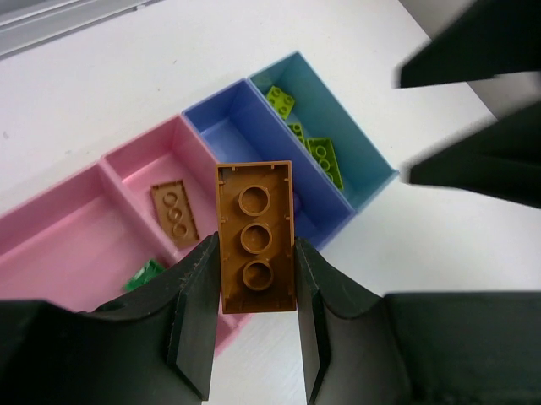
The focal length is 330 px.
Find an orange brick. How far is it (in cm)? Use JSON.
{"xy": [254, 191], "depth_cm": 14.0}
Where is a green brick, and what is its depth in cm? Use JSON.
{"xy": [319, 147], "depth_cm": 37.4}
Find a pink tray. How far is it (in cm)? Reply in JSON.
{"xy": [76, 242], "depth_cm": 28.4}
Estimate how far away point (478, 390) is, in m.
0.028
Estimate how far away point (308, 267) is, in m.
0.103
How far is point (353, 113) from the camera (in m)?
0.442
